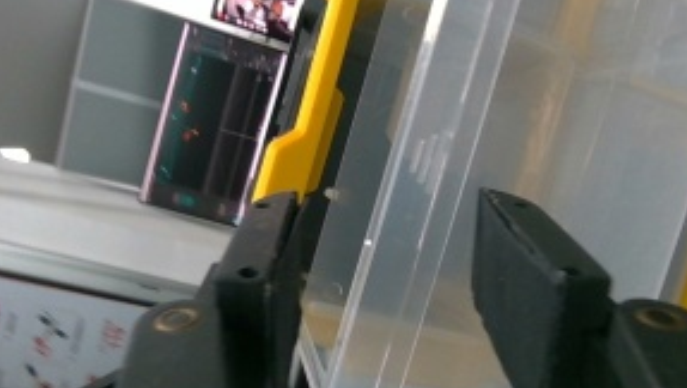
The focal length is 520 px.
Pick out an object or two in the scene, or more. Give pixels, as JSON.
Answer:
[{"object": "clear drawer", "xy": [523, 142]}]

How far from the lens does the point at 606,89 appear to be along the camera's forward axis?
0.126m

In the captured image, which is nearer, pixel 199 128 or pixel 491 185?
pixel 491 185

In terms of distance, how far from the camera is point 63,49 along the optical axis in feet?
11.069

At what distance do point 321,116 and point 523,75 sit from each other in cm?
8.3

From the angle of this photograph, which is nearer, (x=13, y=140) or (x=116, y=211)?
(x=116, y=211)

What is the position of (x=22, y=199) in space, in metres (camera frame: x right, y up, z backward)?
(-0.775, -0.014, -1.229)

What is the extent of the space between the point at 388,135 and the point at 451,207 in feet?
0.261

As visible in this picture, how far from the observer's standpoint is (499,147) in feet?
0.372

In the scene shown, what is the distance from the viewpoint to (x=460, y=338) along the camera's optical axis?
0.361ft

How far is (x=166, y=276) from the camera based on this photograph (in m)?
1.253

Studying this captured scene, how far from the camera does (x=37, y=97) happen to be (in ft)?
10.476

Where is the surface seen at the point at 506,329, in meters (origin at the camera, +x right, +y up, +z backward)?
(0.028, -0.023, -0.089)

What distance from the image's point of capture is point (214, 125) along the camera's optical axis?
1.582 meters

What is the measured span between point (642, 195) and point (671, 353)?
0.257 feet

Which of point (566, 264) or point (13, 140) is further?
point (13, 140)

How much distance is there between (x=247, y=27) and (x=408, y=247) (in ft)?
5.079

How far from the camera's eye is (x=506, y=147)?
0.114 metres
